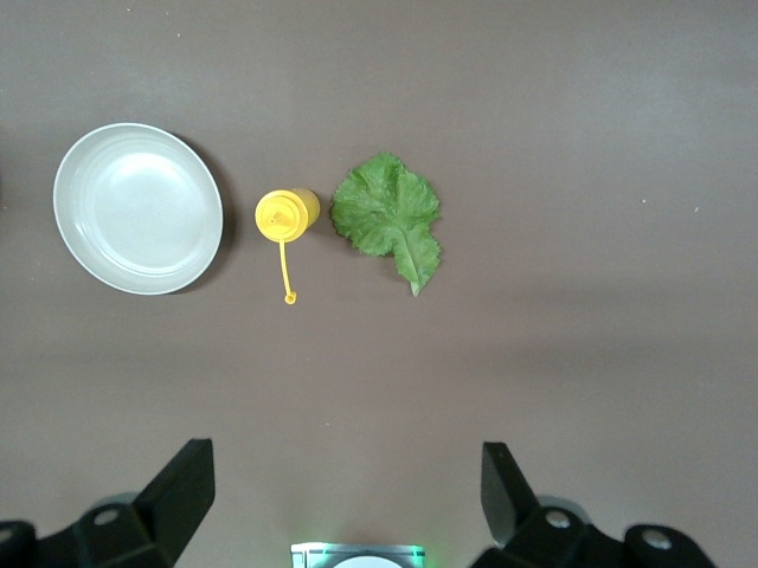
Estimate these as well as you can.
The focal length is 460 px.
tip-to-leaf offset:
Right 1.9 centimeters; up 10.9 centimeters; forward 38.8 centimeters
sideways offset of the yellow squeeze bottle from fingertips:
Left 7.1 centimeters
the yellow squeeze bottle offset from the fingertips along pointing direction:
25.2 centimeters
